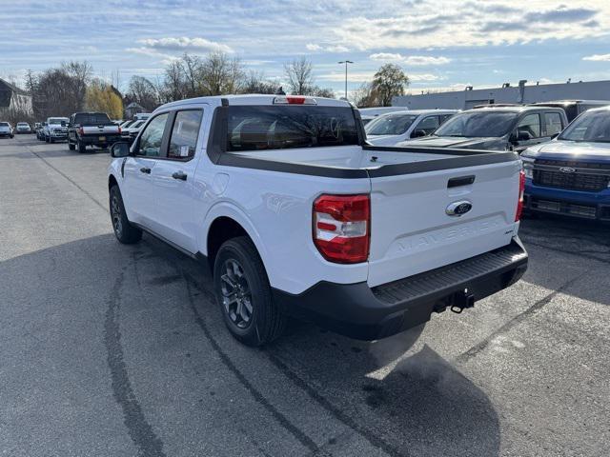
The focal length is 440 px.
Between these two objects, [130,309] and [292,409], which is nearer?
[292,409]

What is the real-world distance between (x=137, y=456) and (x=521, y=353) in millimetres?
2798

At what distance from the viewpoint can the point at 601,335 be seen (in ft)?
12.0

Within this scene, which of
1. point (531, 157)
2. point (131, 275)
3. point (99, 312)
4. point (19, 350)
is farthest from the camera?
point (531, 157)

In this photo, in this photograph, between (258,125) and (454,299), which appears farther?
(258,125)

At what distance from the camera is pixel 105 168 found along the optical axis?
16.4m

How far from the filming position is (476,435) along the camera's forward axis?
8.29ft

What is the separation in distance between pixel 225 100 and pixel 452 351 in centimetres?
285

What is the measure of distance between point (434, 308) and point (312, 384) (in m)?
0.99

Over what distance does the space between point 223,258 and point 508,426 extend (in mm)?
2326

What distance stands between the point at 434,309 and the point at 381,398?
0.68 m

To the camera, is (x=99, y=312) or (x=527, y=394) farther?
(x=99, y=312)

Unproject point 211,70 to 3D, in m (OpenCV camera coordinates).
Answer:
(-11.82, -19.86, 55.12)

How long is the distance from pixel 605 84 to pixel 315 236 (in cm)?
5271

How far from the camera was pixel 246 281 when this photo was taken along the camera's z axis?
3.42 m

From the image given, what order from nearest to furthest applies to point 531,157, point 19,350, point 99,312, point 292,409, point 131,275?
point 292,409
point 19,350
point 99,312
point 131,275
point 531,157

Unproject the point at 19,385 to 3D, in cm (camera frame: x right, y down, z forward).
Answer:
(-201, 110, 308)

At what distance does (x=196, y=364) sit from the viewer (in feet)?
10.8

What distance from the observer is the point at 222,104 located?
3859 mm

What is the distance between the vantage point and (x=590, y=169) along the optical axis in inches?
232

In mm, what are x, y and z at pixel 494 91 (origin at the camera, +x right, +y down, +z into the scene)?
(22159, -16019, 51281)

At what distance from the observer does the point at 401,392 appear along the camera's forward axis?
294 centimetres

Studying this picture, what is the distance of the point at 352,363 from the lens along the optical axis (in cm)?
333
